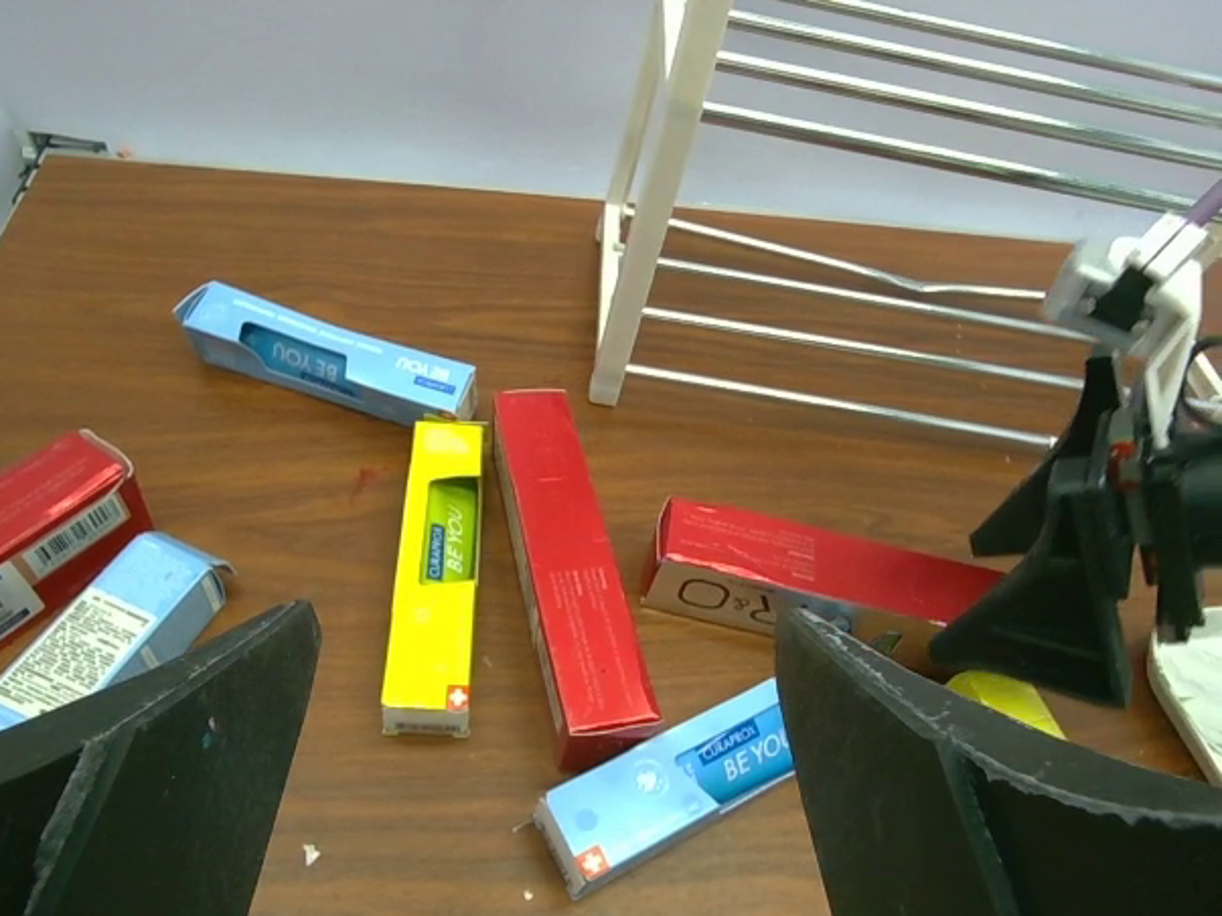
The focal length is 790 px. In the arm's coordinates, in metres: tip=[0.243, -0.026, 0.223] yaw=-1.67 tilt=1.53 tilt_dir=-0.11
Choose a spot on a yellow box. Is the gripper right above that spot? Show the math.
Yellow box: pixel (436, 582)
Going straight down, the gripper lands at: (480, 895)
Gap right in the picture ≈ -0.031 m
Gap up in the picture ≈ 0.122 m
Picture right, in the arm's axes = (cos(yaw), sin(yaw)) = (cos(-1.67), sin(-1.67)) = (-0.099, -0.995)
Picture up, in the arm's axes = (-sin(yaw), cos(yaw)) = (0.995, -0.099)
Move = gap right · picture right + gap up · picture up = -0.031 · (-0.099, -0.995) + 0.122 · (0.995, -0.099) = (0.124, 0.019) m
New position = tip + move = (0.243, -0.026) + (0.124, 0.019) = (0.367, -0.007) m
Distance to move = √(0.124² + 0.019²) = 0.125 m
Lined up (within 0.02 m)? 0.125 ≥ 0.02, so no
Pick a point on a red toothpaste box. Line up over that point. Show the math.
Red toothpaste box: pixel (720, 566)
Going straight down, the gripper lands at: (480, 895)
Gap right in the picture ≈ 0.100 m
Gap up in the picture ≈ 0.135 m
Picture right, in the arm's axes = (cos(yaw), sin(yaw)) = (cos(-1.67), sin(-1.67)) = (-0.099, -0.995)
Picture up, in the arm's axes = (-sin(yaw), cos(yaw)) = (0.995, -0.099)
Move = gap right · picture right + gap up · picture up = 0.100 · (-0.099, -0.995) + 0.135 · (0.995, -0.099) = (0.124, -0.113) m
New position = tip + move = (0.243, -0.026) + (0.124, -0.113) = (0.367, -0.139) m
Distance to move = √(0.124² + (-0.113)²) = 0.168 m
Lined up to begin with (within 0.02 m)? 0.168 ≥ 0.02, so no
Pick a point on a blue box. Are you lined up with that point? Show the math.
Blue box: pixel (242, 333)
Going straight down, the gripper lands at: (480, 895)
Gap right in the picture ≈ -0.153 m
Gap up in the picture ≈ 0.269 m
Picture right, in the arm's axes = (cos(yaw), sin(yaw)) = (cos(-1.67), sin(-1.67)) = (-0.099, -0.995)
Picture up, in the arm's axes = (-sin(yaw), cos(yaw)) = (0.995, -0.099)
Move = gap right · picture right + gap up · picture up = -0.153 · (-0.099, -0.995) + 0.269 · (0.995, -0.099) = (0.283, 0.126) m
New position = tip + move = (0.243, -0.026) + (0.283, 0.126) = (0.526, 0.100) m
Distance to move = √(0.283² + 0.126²) = 0.310 m
Lined up (within 0.02 m)? 0.310 ≥ 0.02, so no
